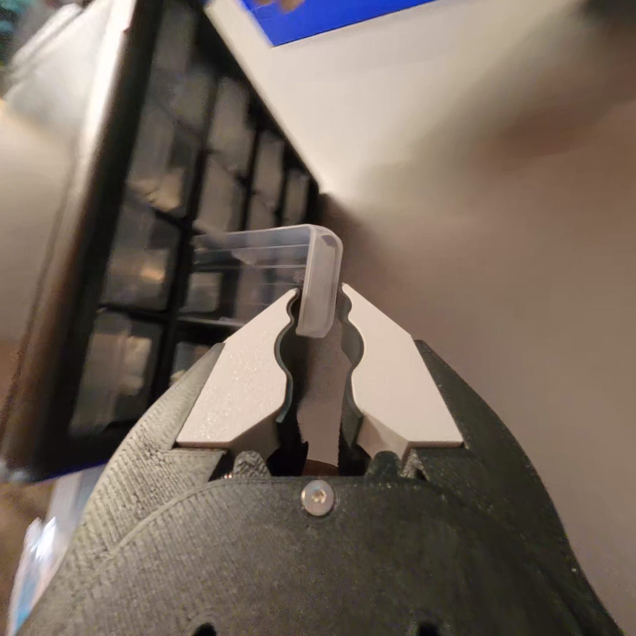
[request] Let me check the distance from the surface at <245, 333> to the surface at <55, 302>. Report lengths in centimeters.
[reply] About 7.9cm apart.
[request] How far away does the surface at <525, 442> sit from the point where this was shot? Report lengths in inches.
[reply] About 7.9in from the camera.
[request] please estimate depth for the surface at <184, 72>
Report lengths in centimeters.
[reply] The camera is 15.6cm from the surface at <184, 72>.
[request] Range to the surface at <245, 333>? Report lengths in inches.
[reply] Maybe 3.9in.
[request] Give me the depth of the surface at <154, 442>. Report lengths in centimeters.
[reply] Approximately 6.4cm.
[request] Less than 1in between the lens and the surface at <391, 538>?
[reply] no
